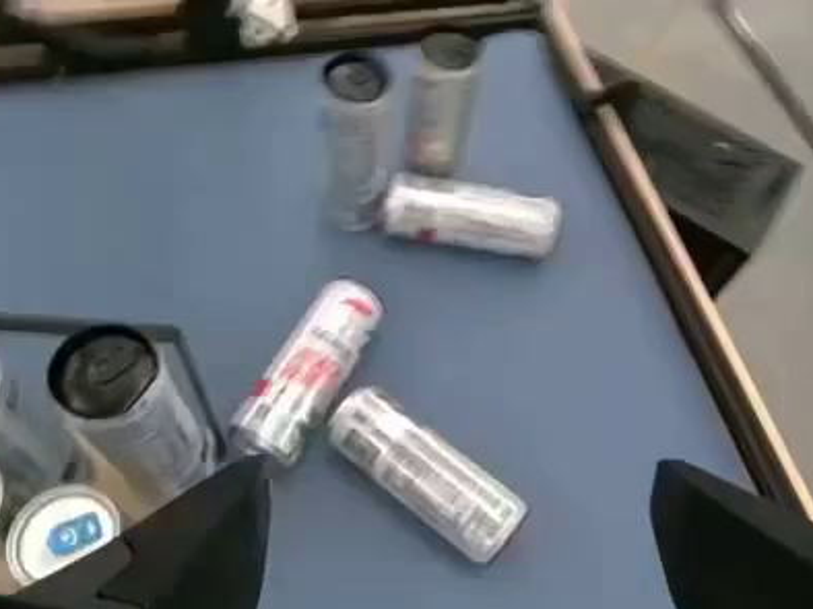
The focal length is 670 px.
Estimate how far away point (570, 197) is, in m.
0.673
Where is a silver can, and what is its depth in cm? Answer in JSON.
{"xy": [448, 213], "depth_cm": 58.9}
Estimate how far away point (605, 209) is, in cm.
67.0
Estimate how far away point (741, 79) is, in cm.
212.9
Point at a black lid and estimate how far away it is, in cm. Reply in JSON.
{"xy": [104, 360], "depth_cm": 32.9}
